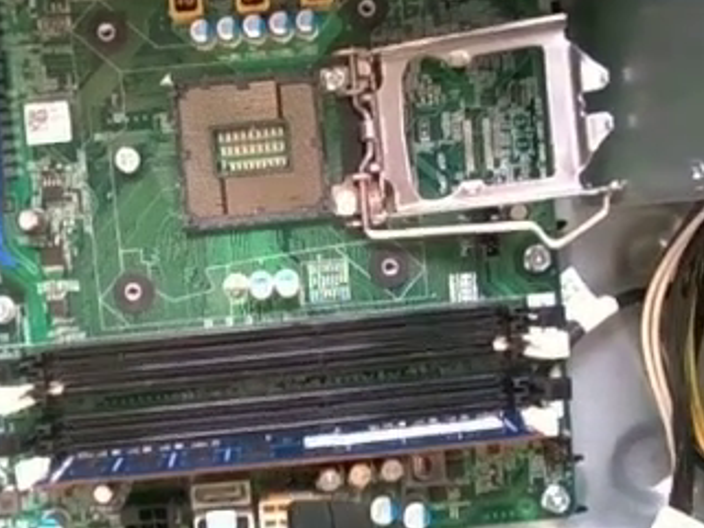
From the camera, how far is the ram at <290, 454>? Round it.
9 inches

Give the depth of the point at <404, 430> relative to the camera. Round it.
10 inches

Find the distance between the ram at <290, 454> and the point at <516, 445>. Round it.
3 inches

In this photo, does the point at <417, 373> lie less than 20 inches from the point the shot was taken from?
yes

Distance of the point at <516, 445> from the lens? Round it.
10 inches

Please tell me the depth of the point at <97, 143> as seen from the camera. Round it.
10 inches

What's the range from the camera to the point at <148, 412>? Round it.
10 inches

